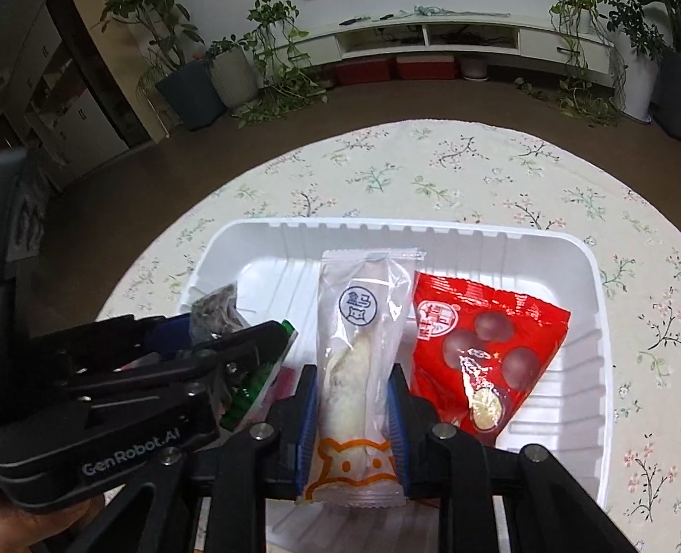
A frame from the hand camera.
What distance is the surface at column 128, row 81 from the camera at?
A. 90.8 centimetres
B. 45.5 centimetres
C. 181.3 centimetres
C. 181.3 centimetres
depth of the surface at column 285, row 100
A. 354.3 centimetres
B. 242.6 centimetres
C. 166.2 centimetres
C. 166.2 centimetres
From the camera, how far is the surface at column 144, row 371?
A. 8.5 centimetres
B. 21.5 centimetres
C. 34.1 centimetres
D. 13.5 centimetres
A. 8.5 centimetres
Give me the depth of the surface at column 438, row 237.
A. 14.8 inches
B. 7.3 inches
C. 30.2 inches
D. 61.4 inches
B. 7.3 inches
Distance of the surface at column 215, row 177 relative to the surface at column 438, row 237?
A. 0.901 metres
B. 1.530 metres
B. 1.530 metres
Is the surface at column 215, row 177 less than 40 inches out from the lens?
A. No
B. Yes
A. No
